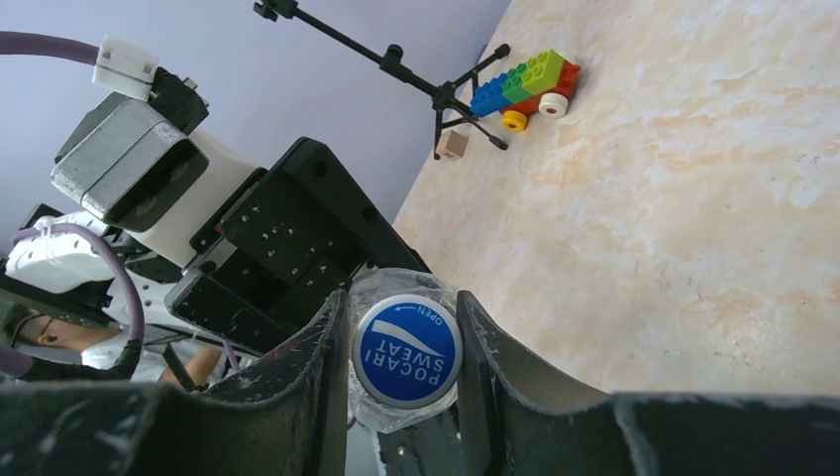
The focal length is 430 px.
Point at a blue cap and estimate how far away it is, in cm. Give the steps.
Position in the image: (406, 337)
Edge pixels: (407, 295), (407, 408)
Apparent span = 408 − 295 = 113 px
Actual span ≈ 2.8 cm
Depth = focal length × actual span ÷ apparent span = 430 × 2.8 ÷ 113 = 10.7 cm
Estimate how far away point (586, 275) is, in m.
0.331
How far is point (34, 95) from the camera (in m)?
0.599
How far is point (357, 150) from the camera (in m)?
0.750
